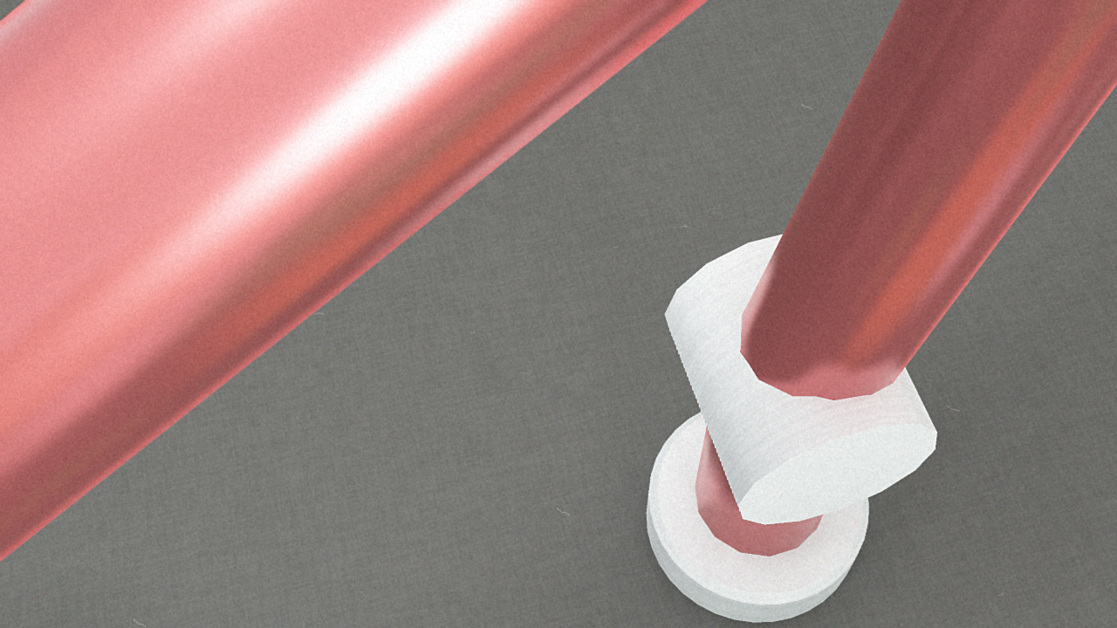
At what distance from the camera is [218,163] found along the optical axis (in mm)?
165

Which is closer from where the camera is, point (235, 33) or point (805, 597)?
point (235, 33)

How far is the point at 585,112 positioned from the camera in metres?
0.770

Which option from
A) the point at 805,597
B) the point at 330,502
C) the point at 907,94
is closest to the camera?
the point at 907,94

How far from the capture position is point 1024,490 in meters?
0.640

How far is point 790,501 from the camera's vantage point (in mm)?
489

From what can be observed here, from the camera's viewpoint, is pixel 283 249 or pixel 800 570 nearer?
pixel 283 249

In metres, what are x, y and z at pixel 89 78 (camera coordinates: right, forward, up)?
(-0.061, 0.163, 0.030)

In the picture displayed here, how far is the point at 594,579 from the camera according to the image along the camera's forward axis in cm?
62.0

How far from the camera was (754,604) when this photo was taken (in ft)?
1.908

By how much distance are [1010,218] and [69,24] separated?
0.951ft

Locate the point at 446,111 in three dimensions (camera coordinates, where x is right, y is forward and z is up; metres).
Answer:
(-0.015, 0.171, 0.028)

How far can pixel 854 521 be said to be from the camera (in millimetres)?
596

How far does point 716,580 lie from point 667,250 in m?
0.209

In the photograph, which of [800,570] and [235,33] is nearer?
[235,33]

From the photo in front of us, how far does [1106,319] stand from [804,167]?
18.8cm

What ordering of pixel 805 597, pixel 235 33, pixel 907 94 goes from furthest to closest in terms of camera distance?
pixel 805 597
pixel 907 94
pixel 235 33

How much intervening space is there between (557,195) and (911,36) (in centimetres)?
41.2

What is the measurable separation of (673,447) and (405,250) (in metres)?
0.204

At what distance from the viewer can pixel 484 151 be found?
183mm

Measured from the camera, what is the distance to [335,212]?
17.4 centimetres

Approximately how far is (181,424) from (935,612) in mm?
394

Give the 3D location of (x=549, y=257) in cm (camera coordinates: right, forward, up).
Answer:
(-0.5, 71.6, 3.2)
